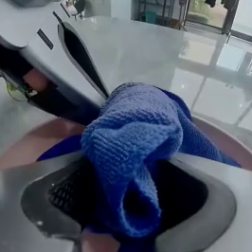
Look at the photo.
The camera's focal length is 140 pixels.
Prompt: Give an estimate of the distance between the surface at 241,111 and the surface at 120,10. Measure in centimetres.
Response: 317.4 centimetres

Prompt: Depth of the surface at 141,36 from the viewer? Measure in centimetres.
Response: 34.7 centimetres

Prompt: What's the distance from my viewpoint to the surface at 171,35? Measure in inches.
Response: 14.1 inches

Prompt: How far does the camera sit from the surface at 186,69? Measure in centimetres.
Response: 26.1 centimetres

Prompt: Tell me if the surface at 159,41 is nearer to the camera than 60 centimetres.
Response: yes

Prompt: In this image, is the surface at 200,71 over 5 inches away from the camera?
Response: yes

